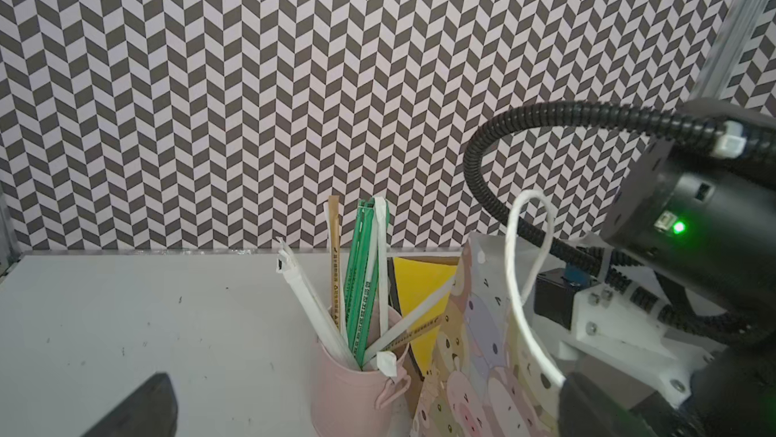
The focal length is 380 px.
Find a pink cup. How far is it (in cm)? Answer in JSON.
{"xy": [353, 395], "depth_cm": 37.0}
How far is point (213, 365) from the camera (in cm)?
46.5
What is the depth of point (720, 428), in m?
0.168
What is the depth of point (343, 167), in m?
0.653
